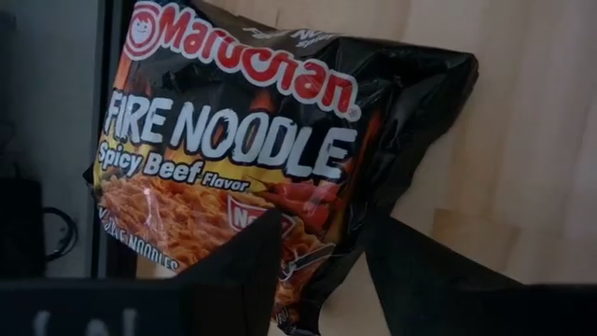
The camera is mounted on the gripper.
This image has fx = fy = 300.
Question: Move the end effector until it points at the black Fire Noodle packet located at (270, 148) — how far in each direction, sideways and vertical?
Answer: 0.8 inches left, 1.1 inches up

